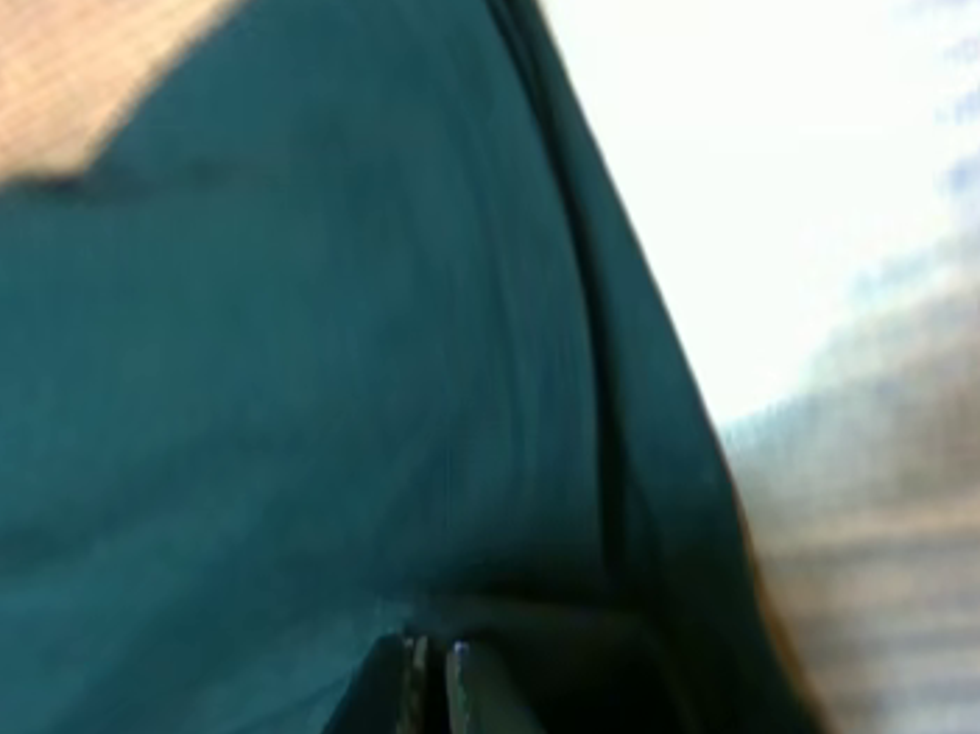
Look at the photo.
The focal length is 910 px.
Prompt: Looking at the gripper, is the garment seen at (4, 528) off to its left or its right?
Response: Left.

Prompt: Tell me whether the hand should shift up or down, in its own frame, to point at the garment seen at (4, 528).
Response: Go down.

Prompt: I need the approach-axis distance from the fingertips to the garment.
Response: Still 0.124 metres.

